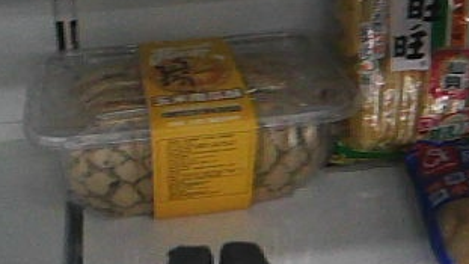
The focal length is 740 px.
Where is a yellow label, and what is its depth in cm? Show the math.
Location: (199, 103)
Opposite edges: (151, 130), (254, 121)
Span in pixels = sqrt((254 - 151)^2 + (130 - 121)^2) = 103 px
Actual span ≈ 7.1 cm
Distance = focal length * actual span / span in pixels = 740 * 7.1 / 103 = 51.0 cm
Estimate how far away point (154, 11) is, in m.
0.636
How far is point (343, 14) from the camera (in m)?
0.611
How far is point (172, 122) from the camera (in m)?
0.503
